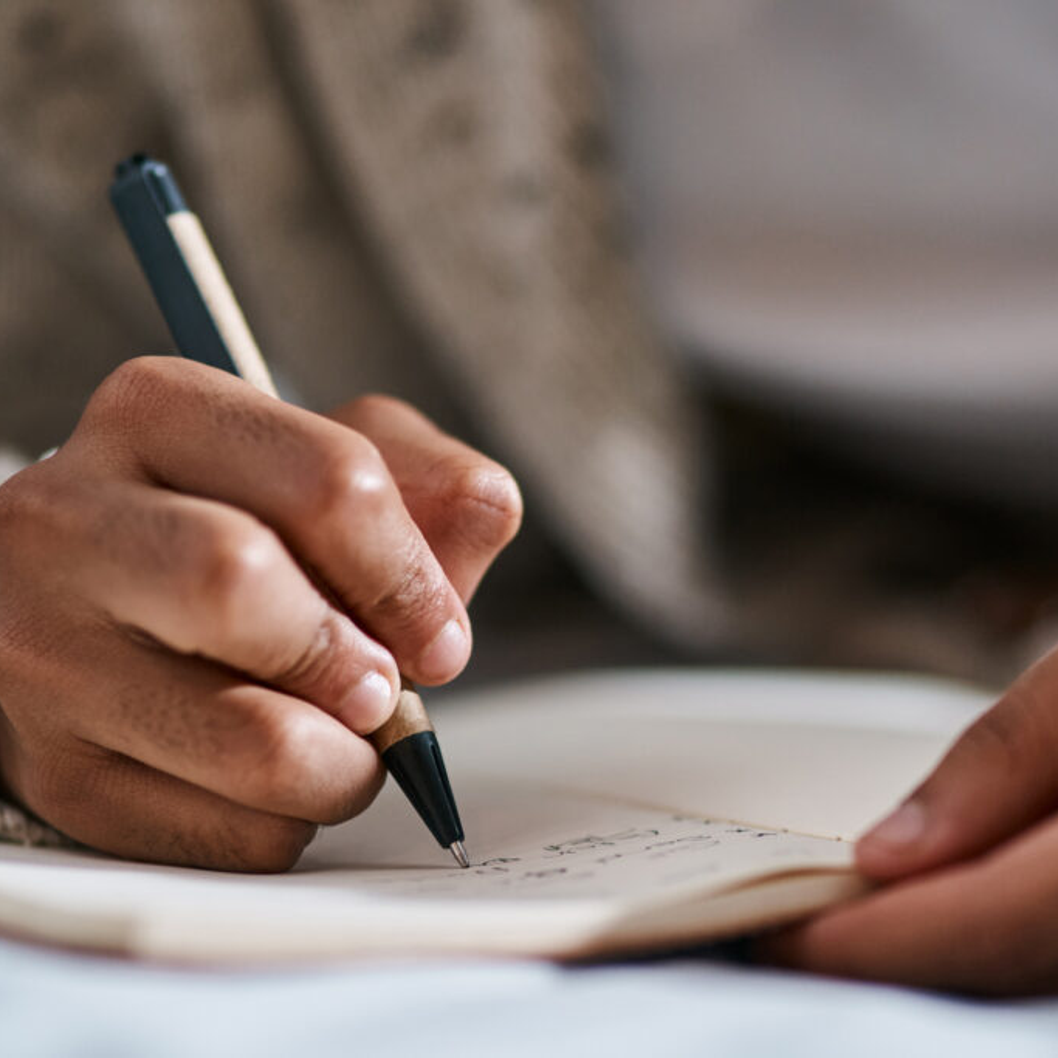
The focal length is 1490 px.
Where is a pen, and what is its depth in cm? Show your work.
Position in the image: (237, 350)
Edges: (129, 160), (467, 865)
Apparent size = √((467 − 129)² + (865 − 160)²) = 782 px
Real size ≈ 13.2 cm
Depth = focal length × real size / apparent size = 1490 × 13.2 / 782 = 25.2 cm
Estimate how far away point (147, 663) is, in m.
0.21
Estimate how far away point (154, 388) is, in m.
0.22
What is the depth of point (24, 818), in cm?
23.9
